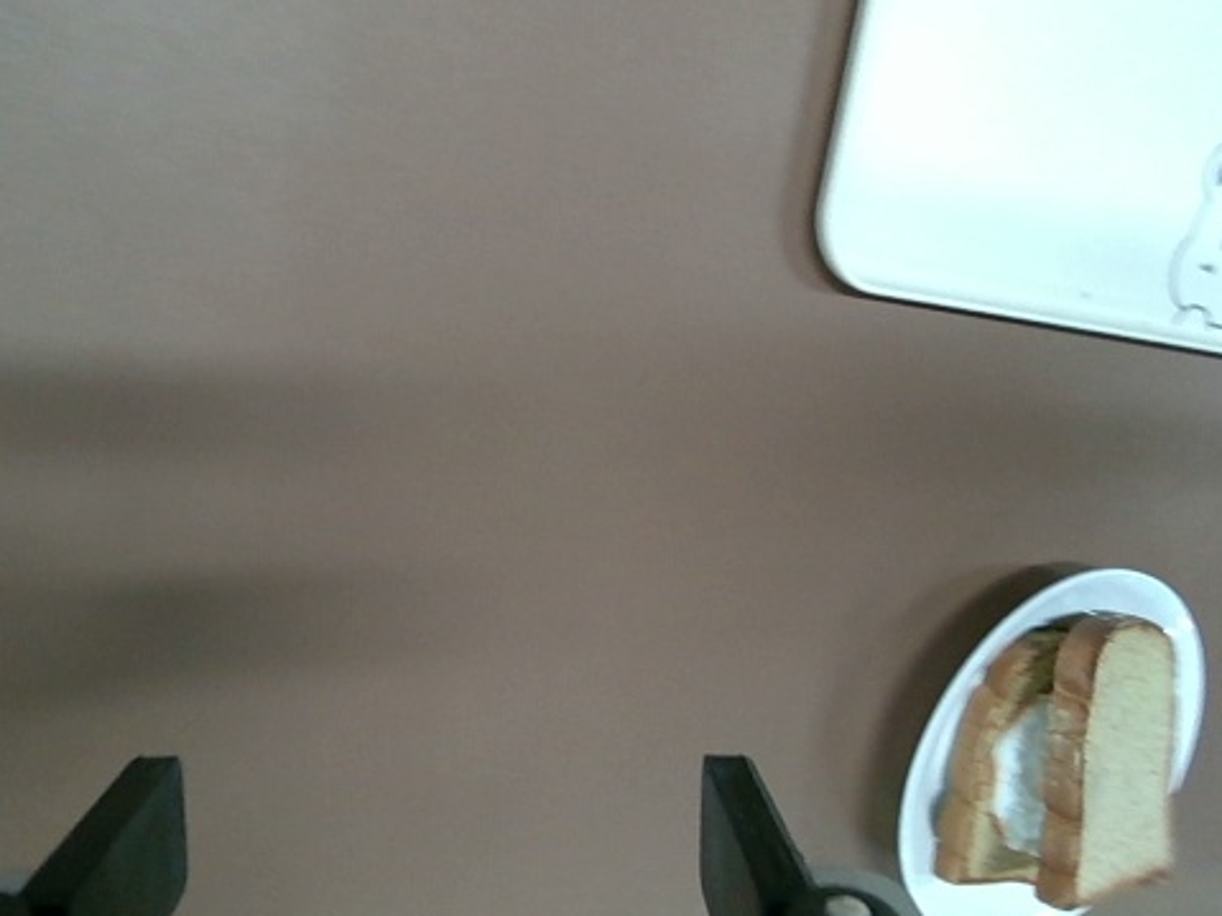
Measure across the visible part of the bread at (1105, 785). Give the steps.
Actual span: about 13.9 cm
Edges: (1104, 897), (1109, 617)
Span in pixels = sqrt((1109 - 1104)^2 + (897 - 617)^2) = 280 px
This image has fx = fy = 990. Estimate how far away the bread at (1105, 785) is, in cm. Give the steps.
Depth = focal length * actual span / span in pixels = 990 * 13.9 / 280 = 49.1 cm
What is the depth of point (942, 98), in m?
0.430
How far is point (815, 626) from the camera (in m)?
0.473
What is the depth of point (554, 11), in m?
0.353
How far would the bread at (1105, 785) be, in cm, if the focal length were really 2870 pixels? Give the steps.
Depth = focal length * actual span / span in pixels = 2870 * 13.9 / 280 = 142.5 cm
